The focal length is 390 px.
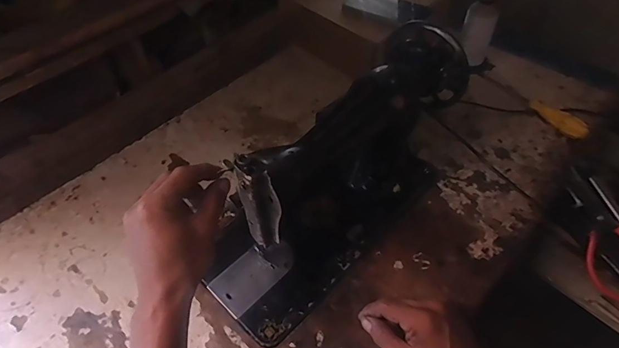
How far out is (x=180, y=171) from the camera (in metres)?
0.36

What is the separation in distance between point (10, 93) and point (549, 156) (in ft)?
2.76

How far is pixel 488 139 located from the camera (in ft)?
2.21

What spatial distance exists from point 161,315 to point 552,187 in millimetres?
593

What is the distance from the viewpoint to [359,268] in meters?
0.53

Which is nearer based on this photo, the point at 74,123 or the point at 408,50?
the point at 408,50

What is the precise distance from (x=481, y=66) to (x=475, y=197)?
13.28 inches

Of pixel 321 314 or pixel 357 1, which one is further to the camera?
pixel 357 1

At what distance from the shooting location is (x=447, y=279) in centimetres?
51.6

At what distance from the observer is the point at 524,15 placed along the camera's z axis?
0.91 metres

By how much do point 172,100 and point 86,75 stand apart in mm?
162

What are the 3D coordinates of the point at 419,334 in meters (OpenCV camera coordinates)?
(0.117, 0.170, 0.414)

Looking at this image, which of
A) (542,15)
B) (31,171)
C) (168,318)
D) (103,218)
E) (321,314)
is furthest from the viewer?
(542,15)

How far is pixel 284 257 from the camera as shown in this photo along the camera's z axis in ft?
1.76

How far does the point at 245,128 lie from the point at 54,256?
1.131ft

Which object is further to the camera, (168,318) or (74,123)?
(74,123)

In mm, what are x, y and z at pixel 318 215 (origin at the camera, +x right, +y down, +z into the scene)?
(14, 62, 575)

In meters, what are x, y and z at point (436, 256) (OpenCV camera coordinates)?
(0.175, 0.114, 0.538)

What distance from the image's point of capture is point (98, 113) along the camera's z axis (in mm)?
728

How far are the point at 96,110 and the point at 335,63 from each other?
463mm

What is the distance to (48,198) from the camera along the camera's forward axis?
608 mm

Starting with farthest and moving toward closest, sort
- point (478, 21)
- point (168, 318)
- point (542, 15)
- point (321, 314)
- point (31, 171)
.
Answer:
point (542, 15), point (478, 21), point (31, 171), point (321, 314), point (168, 318)

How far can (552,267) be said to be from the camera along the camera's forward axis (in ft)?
2.12
